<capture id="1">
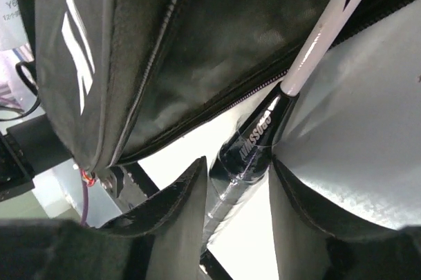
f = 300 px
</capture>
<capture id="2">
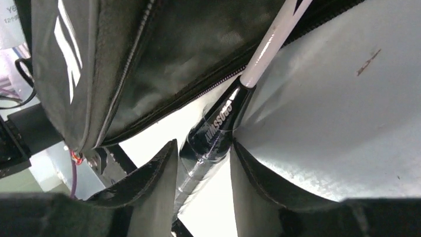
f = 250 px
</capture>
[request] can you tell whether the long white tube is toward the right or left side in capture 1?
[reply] Right
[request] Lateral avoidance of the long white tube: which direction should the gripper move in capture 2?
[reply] Left
